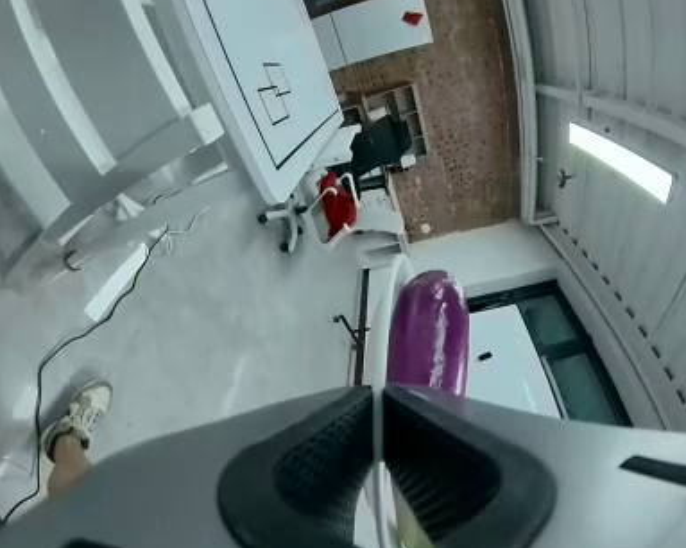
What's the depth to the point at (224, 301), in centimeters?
roughly 125.2 cm
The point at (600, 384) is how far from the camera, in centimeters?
roughly 196.8 cm
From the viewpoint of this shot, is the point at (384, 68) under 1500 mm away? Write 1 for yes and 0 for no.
0
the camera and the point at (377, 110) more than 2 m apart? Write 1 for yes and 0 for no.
1
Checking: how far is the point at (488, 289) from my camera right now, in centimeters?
roughly 283.6 cm
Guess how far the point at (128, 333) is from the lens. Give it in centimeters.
roughly 77.7 cm
